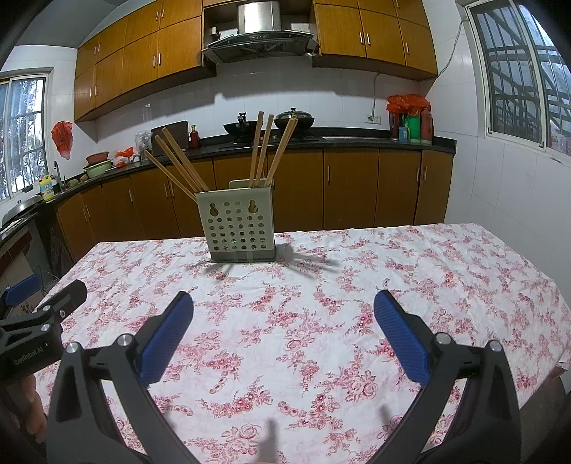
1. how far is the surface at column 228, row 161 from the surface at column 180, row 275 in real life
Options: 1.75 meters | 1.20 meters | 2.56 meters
1.20 meters
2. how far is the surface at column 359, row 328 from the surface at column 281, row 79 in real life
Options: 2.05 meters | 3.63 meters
2.05 meters
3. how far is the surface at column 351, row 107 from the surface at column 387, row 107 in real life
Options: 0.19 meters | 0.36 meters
0.36 meters
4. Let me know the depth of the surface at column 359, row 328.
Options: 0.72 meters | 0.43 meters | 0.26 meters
0.26 meters
